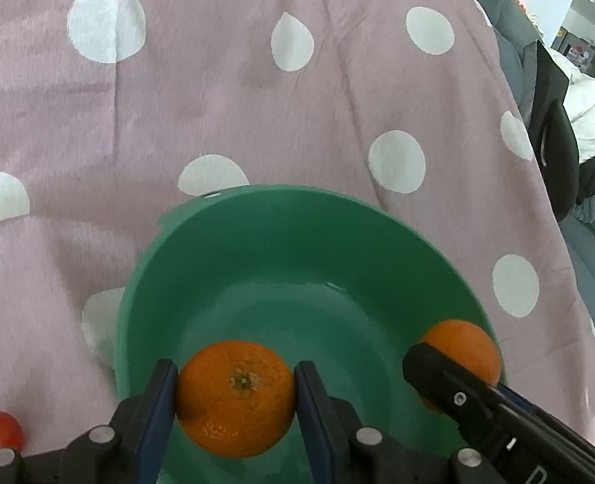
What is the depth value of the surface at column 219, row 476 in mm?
140 mm.
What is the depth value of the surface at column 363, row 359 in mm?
231 mm.
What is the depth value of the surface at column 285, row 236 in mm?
227 mm.
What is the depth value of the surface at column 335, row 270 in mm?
250 mm.
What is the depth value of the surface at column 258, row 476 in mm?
152 mm.
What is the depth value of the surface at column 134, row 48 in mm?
227 mm.
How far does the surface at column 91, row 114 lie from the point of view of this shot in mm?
237 mm.
